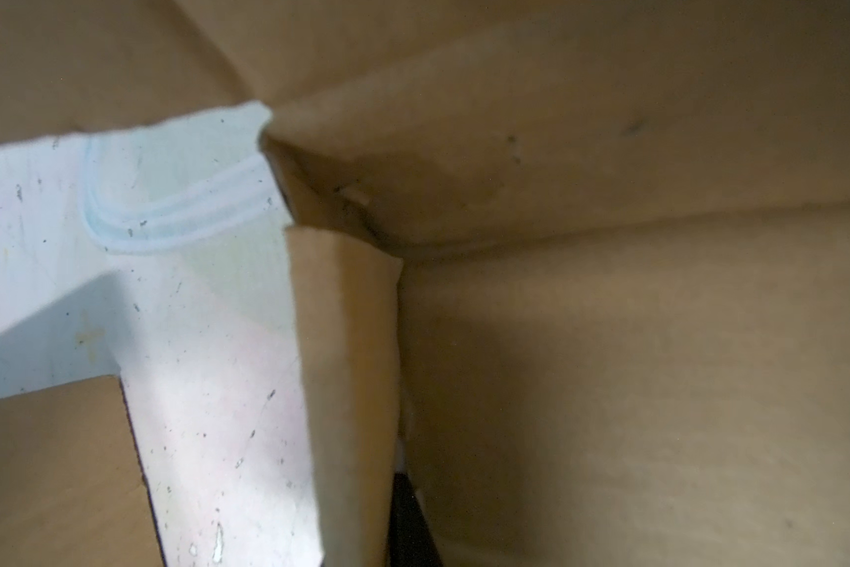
> If I'm the end effector, what's the offset to the box near (31, 491) from my fingertips?
[A] right by 11.7 cm, down by 1.8 cm, forward by 1.4 cm [B] left by 11.7 cm, down by 1.8 cm, forward by 1.4 cm
[B] left by 11.7 cm, down by 1.8 cm, forward by 1.4 cm
